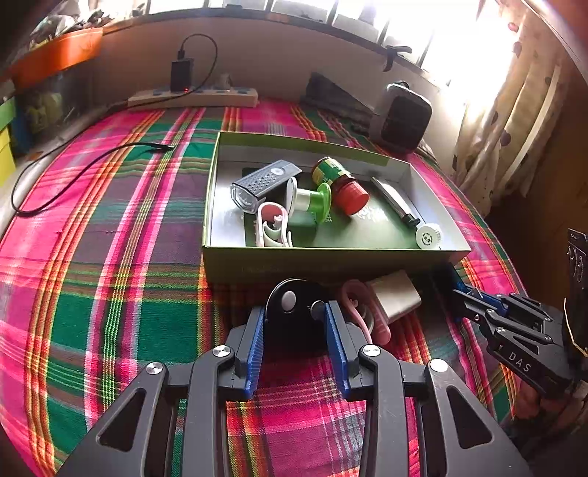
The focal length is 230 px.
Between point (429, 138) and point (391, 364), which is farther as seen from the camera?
point (429, 138)

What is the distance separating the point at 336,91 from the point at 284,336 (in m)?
0.517

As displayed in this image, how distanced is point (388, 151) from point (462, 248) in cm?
26.6

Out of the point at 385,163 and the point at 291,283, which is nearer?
the point at 291,283

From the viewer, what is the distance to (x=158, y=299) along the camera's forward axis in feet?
0.385

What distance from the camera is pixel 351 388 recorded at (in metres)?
0.062

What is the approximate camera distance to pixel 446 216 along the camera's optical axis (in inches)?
8.22

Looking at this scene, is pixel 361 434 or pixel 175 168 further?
pixel 175 168

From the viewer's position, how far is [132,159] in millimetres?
191

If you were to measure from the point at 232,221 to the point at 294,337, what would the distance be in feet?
0.329

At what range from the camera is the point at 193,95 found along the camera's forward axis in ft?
1.008

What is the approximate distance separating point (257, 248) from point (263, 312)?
32mm

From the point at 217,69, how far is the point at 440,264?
1.746 ft

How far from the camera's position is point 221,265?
0.119 metres

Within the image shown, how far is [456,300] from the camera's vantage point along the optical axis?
0.155 meters

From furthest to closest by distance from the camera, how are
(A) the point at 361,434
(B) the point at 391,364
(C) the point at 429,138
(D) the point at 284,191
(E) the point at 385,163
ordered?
(C) the point at 429,138 → (E) the point at 385,163 → (D) the point at 284,191 → (A) the point at 361,434 → (B) the point at 391,364

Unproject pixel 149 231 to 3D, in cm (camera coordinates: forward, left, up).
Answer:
(14.5, 10.8, 1.3)

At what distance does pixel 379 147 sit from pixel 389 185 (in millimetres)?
157

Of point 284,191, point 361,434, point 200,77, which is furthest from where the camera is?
point 200,77

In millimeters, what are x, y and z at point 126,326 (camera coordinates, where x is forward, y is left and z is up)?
(101, 98, -45)

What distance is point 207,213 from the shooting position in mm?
123

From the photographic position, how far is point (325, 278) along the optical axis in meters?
0.150

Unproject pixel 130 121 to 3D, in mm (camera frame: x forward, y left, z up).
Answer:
(254, 266, 210)
